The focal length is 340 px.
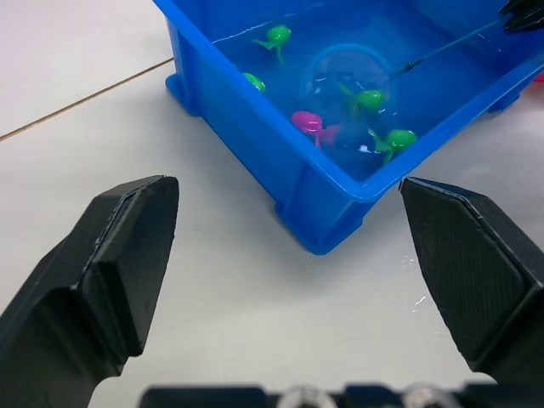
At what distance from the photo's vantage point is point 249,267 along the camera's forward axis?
21.1cm

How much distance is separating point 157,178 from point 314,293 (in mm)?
149

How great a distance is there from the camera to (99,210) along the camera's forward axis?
67 millimetres

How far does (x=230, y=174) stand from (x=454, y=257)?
18.7 cm

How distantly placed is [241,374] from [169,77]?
22.5 cm

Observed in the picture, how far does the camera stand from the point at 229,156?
0.251 metres

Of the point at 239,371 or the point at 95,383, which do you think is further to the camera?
the point at 239,371

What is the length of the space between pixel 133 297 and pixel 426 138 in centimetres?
16.1

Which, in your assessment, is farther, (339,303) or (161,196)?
(339,303)

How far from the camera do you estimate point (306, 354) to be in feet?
0.627

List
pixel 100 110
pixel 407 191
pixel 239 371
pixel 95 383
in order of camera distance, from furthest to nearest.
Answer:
pixel 100 110 > pixel 239 371 > pixel 407 191 > pixel 95 383

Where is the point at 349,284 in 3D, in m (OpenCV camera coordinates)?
(0.050, 0.051, 0.212)

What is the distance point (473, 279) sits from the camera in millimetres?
67

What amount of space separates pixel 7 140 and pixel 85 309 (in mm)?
246

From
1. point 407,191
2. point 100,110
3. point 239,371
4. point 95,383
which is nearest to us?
point 95,383

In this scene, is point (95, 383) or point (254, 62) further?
point (254, 62)

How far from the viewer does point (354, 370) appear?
190mm

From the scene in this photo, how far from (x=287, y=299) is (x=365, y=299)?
5.0 centimetres

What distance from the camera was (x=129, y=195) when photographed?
72 mm

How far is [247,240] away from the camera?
21.9 cm

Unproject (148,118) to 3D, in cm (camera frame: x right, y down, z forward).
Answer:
(-9.6, -6.7, 25.9)

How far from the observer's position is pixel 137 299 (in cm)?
6.6

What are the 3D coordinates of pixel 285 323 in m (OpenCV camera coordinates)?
(0.009, 0.071, 0.198)
